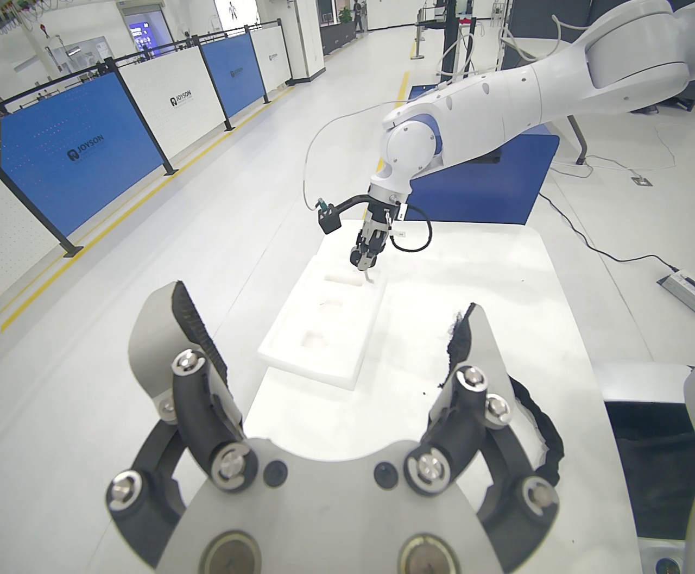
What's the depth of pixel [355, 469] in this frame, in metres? 0.064 metres
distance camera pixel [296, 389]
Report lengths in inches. 19.4 inches
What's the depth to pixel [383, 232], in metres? 0.496 metres
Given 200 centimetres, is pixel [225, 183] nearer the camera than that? no
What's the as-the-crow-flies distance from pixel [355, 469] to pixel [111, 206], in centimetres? 356.4 centimetres
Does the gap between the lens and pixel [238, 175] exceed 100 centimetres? yes
